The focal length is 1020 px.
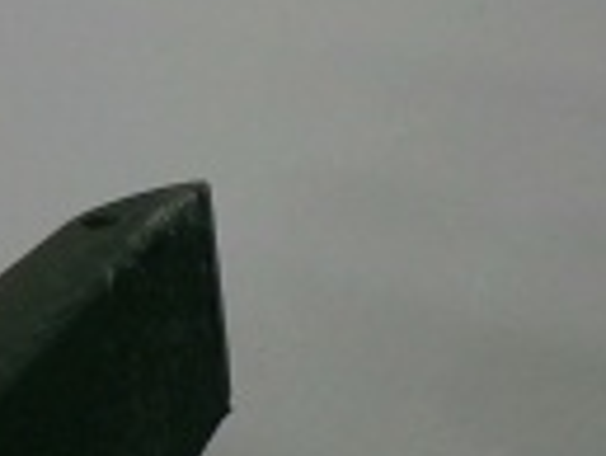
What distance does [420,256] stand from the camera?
0.14 m

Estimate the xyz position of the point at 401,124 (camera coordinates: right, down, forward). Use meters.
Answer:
(0.015, -0.015, 0.150)

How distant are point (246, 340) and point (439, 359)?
2.5 cm

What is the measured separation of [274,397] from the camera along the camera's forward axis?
0.13m

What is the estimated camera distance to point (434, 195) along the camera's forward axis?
5.61 inches

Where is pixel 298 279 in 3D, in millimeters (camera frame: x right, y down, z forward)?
(0, 7, 142)

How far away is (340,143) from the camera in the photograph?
5.95 inches

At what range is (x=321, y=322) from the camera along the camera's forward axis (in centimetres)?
13.7

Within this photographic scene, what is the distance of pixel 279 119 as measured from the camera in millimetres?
156

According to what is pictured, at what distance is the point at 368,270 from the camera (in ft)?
0.46

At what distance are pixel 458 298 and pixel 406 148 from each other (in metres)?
0.03

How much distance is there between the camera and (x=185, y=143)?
15.8 cm

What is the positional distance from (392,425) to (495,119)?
47 millimetres

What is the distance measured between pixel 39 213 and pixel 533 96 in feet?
0.23

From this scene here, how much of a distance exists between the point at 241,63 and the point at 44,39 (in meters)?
0.03

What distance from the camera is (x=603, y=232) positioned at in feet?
0.43

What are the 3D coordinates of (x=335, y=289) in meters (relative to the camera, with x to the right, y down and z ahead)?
(0.005, 0.008, 0.139)
